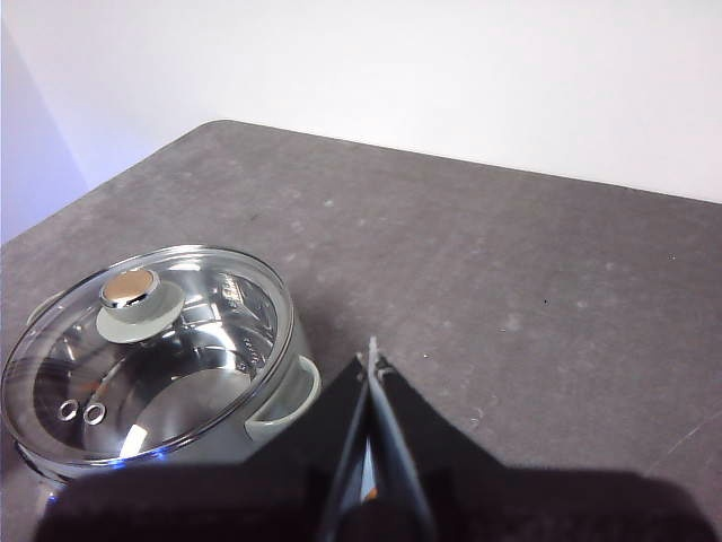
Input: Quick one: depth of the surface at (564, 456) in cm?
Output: 45.8cm
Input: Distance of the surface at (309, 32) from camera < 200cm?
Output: Yes
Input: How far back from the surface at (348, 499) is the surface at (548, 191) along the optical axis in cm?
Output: 68.1cm
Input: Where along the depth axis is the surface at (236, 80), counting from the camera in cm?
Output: 101.4cm
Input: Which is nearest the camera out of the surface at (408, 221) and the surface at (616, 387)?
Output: The surface at (616, 387)
